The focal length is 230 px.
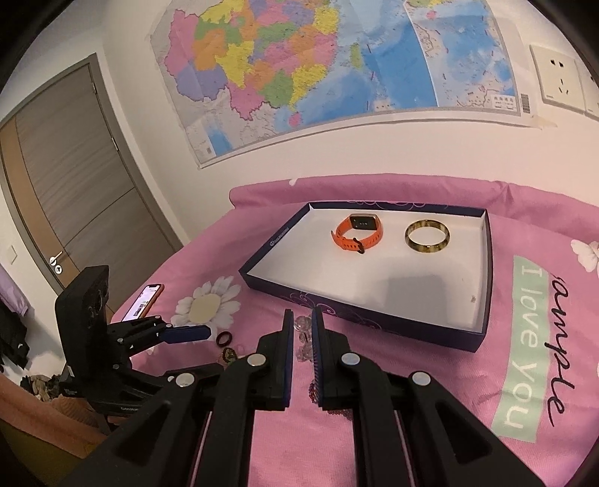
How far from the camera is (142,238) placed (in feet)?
3.997

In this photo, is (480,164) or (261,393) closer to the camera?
(261,393)

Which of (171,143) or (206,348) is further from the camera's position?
(171,143)

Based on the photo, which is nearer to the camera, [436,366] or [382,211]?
[436,366]

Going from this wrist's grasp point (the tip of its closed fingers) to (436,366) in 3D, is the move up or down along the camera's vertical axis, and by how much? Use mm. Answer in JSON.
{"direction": "down", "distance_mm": 53}

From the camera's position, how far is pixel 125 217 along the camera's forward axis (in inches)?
43.55

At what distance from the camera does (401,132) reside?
1.002 ft

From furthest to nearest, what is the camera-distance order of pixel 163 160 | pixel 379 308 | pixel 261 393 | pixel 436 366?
pixel 163 160
pixel 379 308
pixel 436 366
pixel 261 393

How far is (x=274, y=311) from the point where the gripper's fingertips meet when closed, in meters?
0.150

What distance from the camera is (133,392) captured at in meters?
0.124

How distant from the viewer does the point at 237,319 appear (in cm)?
28.2

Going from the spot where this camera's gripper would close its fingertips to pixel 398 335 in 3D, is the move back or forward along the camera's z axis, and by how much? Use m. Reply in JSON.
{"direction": "forward", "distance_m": 0.061}

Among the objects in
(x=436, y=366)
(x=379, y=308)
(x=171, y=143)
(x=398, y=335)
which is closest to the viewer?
(x=436, y=366)

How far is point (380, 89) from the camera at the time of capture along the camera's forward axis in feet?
0.889

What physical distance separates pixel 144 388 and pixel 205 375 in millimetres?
134

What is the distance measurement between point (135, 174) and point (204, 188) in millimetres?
743

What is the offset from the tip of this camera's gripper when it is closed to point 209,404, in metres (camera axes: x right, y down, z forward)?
(-0.033, 0.014, -0.065)

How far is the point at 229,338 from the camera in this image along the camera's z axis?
25.7cm

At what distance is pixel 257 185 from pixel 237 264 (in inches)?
11.93

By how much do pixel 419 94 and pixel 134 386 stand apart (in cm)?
48.4

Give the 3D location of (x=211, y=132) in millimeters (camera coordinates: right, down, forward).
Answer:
(-273, -387, 584)

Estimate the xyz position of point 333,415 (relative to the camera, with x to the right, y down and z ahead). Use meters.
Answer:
(0.026, 0.126, 0.154)

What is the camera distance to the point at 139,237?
120.2 cm

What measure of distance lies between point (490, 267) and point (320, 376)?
0.204 meters

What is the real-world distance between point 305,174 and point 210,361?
16.60 inches

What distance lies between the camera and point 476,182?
0.263 metres

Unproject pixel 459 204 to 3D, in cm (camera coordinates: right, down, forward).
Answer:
(24.9, -8.6, 29.1)
